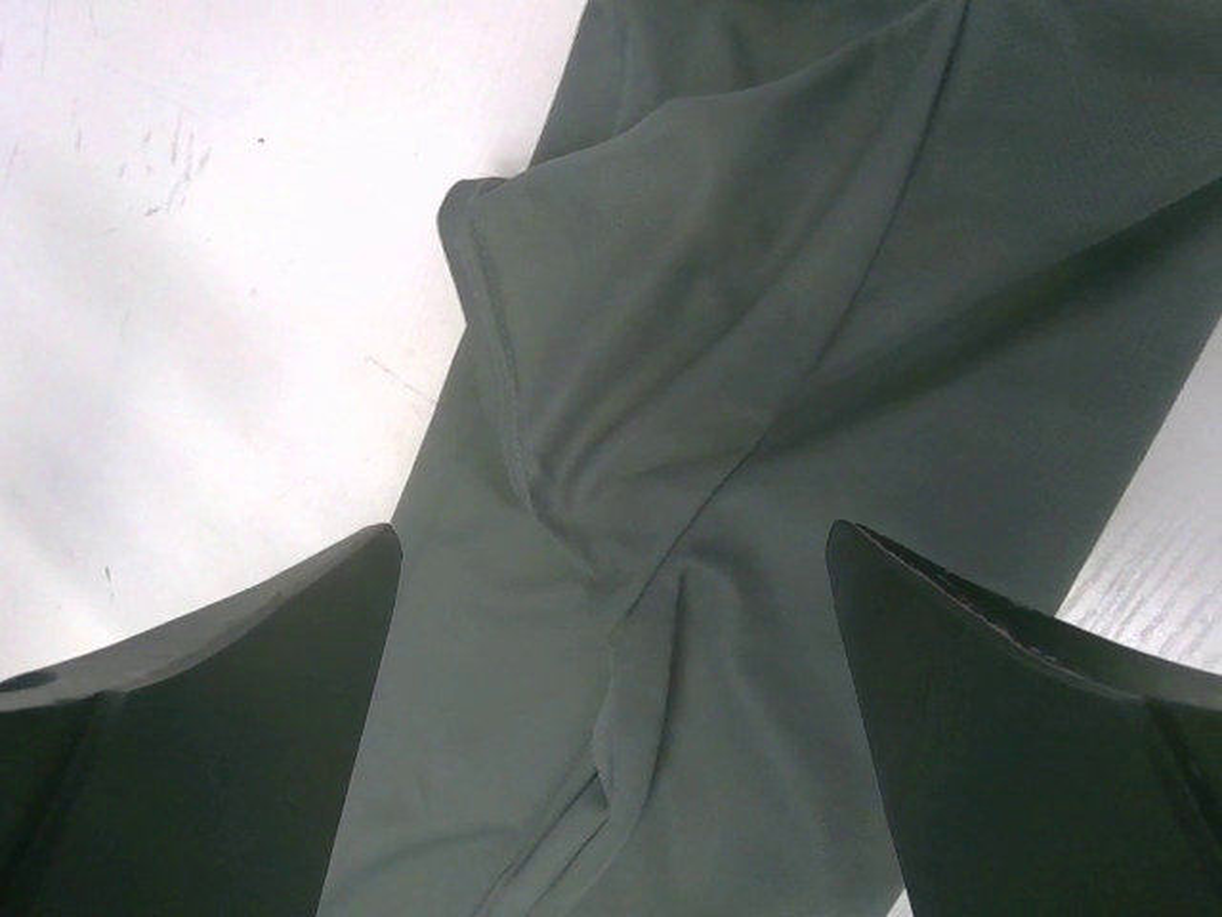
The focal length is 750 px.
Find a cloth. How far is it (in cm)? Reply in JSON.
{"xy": [867, 262], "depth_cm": 19.3}
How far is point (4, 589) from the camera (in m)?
0.408
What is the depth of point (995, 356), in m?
0.182
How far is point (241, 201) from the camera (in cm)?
30.0
